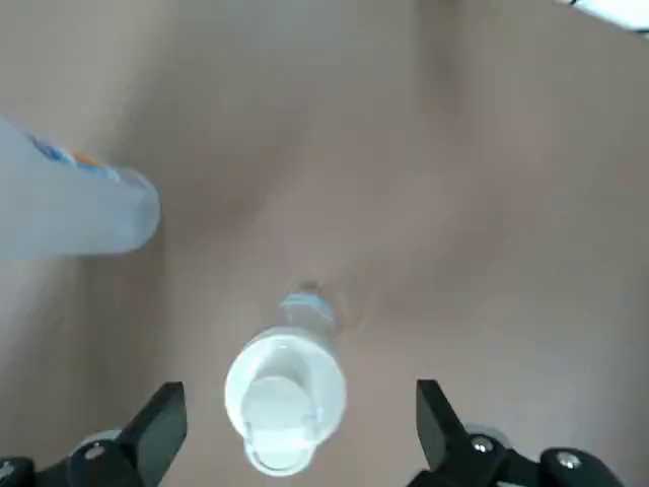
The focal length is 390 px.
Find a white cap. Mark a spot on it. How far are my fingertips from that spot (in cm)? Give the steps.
Where the fingertips would meet: at (304, 382), depth ≈ 15.6 cm
White cap: at (285, 383), depth ≈ 20.4 cm
Ahead = object depth − fingertip depth = 20.4 − 15.6 = 4.8 cm
Right of the fingertips ≈ -1.2 cm
Down from the fingertips ≈ 1.7 cm
Total distance = √(ahead² + right² + down²) = √(4.8² + (-1.2)² + 1.7²) = 5.2 cm
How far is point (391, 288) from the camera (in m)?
0.415
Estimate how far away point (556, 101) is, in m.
0.417
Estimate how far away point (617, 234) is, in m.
0.418
